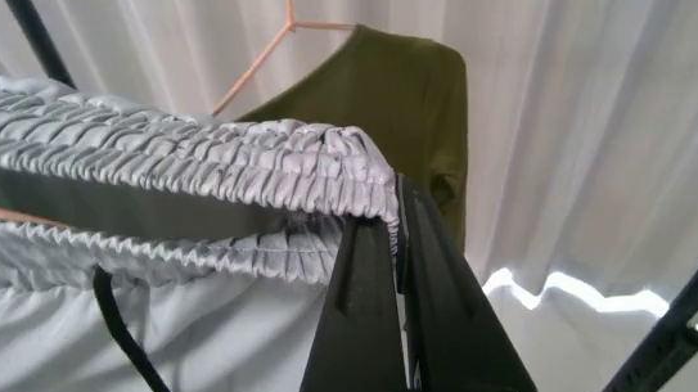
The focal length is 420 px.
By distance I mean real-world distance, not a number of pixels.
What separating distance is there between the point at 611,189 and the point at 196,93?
121.2cm

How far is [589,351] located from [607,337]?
0.090 m

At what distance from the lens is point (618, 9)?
808 mm

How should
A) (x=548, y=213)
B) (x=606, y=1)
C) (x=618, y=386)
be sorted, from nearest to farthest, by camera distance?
(x=618, y=386)
(x=606, y=1)
(x=548, y=213)

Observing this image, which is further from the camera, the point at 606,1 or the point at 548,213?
the point at 548,213

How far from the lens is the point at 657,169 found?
1004mm

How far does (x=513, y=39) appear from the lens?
90.0 centimetres

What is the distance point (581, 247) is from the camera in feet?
4.039

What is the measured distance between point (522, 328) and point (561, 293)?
0.211 metres

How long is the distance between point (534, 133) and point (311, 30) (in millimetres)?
610

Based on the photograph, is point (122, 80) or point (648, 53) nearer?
point (648, 53)

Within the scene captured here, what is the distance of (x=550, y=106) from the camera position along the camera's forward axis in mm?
970

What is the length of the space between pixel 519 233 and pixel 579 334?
1.219ft

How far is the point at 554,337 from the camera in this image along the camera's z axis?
1.248 m

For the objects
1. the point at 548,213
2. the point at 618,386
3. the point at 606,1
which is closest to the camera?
the point at 618,386

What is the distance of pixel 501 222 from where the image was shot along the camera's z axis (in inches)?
48.36

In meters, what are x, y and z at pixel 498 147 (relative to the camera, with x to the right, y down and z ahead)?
(0.387, -0.128, 1.072)

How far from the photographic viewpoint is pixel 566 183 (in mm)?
1087

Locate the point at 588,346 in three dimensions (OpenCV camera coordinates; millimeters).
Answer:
(721, 454, 1223)

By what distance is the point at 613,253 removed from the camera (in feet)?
3.982

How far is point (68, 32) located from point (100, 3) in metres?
0.173

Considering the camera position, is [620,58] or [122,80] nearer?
[620,58]

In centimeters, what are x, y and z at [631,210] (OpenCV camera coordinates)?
(76.5, 3.8, 109.9)
